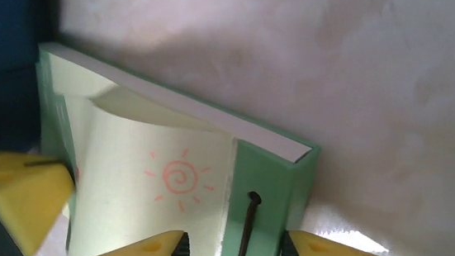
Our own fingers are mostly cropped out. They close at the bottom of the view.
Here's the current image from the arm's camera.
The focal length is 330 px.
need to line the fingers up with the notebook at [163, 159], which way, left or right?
Left.

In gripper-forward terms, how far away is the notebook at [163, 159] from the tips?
21 millimetres.

